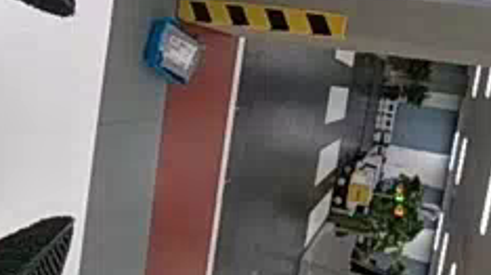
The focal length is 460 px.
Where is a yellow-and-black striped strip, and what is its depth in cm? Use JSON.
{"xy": [219, 13], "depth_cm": 210.9}
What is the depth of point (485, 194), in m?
8.181
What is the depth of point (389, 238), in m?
8.577
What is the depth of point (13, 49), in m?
0.367
